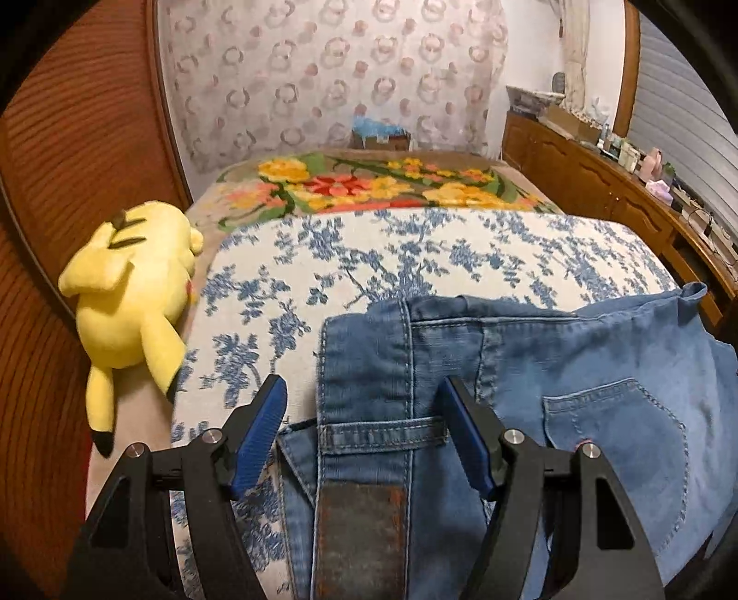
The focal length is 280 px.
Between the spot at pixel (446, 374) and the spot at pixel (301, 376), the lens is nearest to the spot at pixel (446, 374).
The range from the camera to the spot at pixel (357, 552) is 91 mm.
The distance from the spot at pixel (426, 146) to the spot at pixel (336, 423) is 2090 mm.
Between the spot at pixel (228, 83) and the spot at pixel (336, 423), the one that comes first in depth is the spot at pixel (336, 423).
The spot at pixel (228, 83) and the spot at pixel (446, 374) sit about 1991 mm from each other.
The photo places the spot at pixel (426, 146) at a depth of 1746 mm.
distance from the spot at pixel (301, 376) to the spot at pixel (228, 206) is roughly 792 mm
